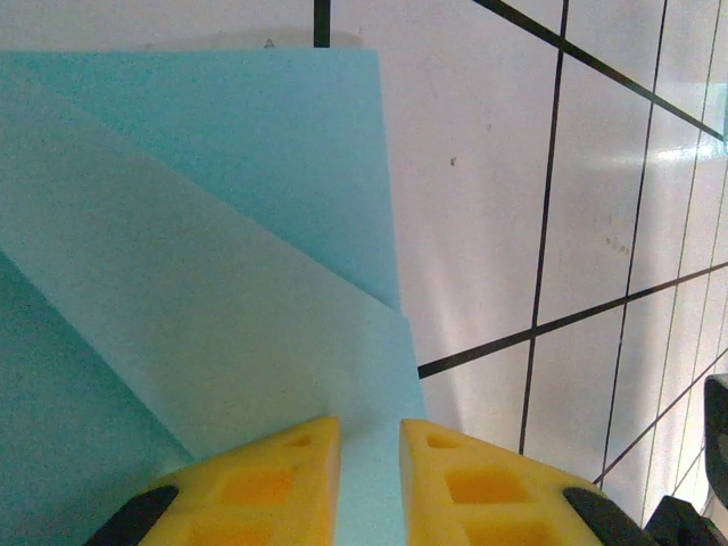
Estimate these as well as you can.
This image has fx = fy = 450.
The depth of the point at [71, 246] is 62 mm.
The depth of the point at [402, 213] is 109 mm.
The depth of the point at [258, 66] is 79 mm.
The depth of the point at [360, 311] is 99 mm.
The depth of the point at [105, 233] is 65 mm.
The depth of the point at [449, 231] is 123 mm.
